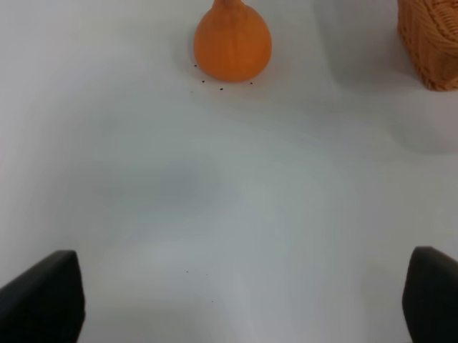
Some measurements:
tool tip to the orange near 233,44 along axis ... 0.349m
